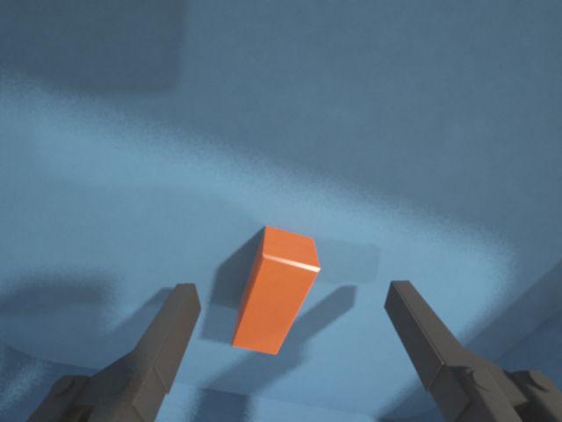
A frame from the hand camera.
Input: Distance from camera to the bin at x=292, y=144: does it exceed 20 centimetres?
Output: Nope
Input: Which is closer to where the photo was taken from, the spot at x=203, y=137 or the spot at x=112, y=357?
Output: The spot at x=203, y=137
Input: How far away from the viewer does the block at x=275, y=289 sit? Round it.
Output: 8 centimetres
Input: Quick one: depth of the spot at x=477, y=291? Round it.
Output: 11 centimetres
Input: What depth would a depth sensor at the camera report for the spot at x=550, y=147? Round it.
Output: 8 centimetres
